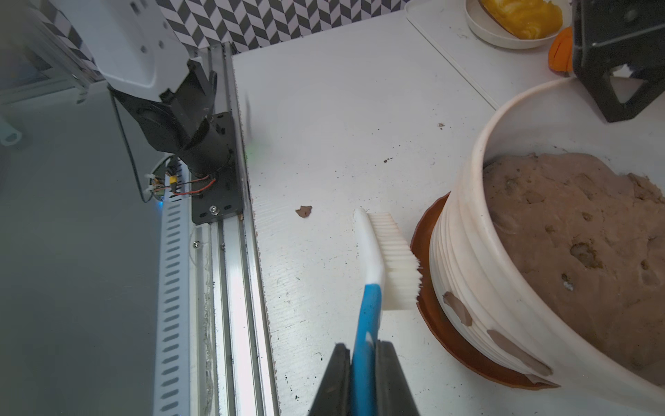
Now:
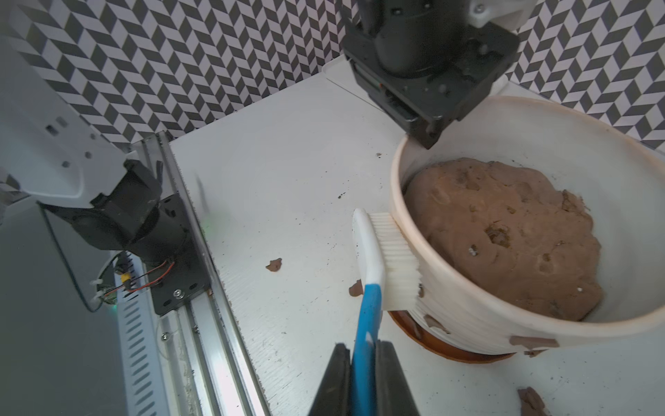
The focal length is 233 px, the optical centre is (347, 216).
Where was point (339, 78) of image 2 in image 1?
[422, 22]
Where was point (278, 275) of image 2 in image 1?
[305, 222]
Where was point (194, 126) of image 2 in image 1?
[259, 44]
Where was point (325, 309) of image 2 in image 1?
[342, 271]
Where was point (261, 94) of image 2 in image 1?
[332, 22]
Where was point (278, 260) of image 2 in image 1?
[309, 208]
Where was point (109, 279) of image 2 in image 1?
[161, 177]
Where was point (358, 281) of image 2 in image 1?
hidden
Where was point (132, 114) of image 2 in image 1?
[203, 16]
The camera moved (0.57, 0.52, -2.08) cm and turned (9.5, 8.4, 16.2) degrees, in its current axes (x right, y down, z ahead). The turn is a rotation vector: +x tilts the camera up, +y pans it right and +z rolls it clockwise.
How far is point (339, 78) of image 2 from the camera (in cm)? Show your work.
Match in image 1: (422, 22)
Lens distortion: small, but non-square pixels can throw off triangulation
Depth ≈ 57.0 cm
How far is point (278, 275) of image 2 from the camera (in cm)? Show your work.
Match in image 1: (305, 222)
Lens distortion: small
Without the rotation = (305, 222) rotated by (-9.5, -8.4, -16.2) degrees = (277, 279)
Disparity in y = 279 - 275 = 4 px, too small to triangulate
Depth ≈ 32.2 cm
